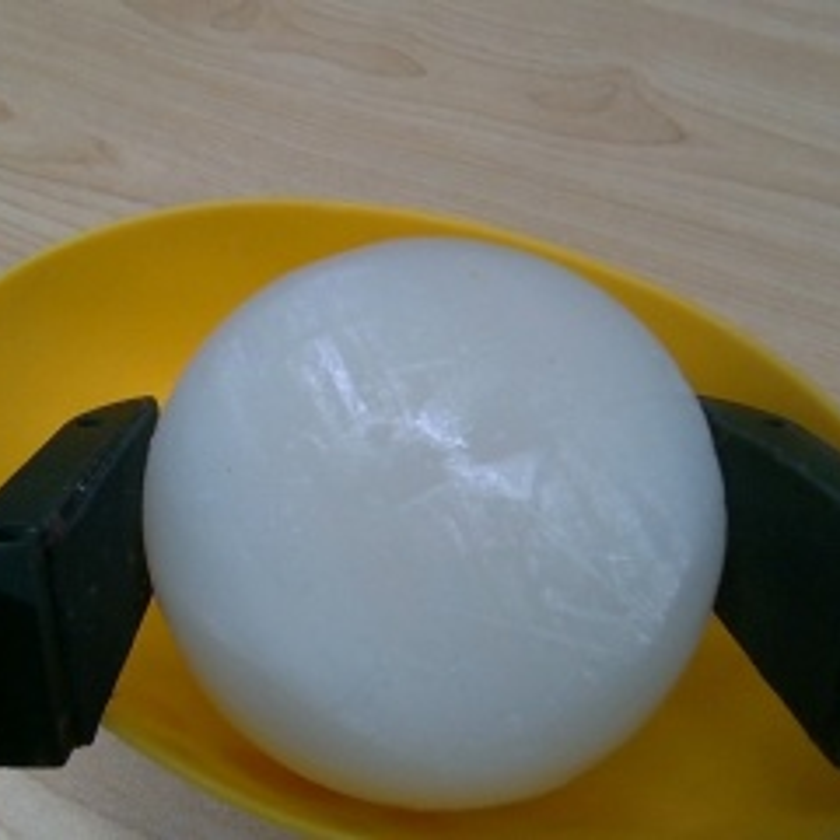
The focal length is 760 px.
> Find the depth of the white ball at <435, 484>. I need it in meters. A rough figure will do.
I'd estimate 0.07 m.
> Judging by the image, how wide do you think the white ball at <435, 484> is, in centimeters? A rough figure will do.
I'd say 6 cm.
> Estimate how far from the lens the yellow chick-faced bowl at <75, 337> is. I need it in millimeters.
Estimated at 115 mm.
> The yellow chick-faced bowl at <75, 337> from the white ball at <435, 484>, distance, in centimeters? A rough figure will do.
Somewhere around 7 cm.
